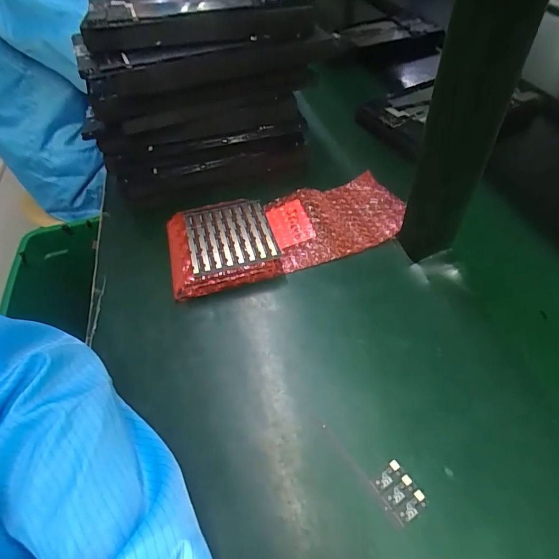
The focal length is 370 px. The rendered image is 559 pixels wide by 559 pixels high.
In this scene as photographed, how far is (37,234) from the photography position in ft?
2.300

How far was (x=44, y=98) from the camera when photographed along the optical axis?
2.467ft

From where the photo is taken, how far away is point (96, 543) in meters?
0.213

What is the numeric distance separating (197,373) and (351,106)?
761mm

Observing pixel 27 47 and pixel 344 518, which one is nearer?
pixel 344 518

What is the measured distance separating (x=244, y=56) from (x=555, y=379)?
0.436 metres

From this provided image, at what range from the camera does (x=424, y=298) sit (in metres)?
0.370

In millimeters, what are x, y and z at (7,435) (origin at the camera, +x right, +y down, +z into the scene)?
(-169, 97, 230)

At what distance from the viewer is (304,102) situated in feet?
1.961

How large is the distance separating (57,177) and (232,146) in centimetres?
55.9

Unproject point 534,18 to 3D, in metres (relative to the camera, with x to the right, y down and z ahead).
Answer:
(0.166, -0.170, 0.241)

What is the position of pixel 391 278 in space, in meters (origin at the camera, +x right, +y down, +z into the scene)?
(0.116, -0.001, 0.382)

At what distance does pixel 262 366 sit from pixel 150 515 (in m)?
0.148

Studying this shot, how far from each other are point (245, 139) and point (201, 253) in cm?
15.5

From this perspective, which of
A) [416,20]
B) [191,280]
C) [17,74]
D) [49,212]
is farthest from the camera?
[49,212]

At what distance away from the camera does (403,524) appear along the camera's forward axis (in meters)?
0.254

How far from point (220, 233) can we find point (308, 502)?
27.6cm

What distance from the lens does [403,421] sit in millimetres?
297

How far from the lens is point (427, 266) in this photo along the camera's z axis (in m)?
0.392

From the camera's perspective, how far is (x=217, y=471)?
0.924ft

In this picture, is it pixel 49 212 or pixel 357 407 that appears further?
pixel 49 212

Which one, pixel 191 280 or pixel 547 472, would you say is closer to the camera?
pixel 547 472

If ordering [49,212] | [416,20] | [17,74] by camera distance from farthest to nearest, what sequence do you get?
[49,212], [416,20], [17,74]
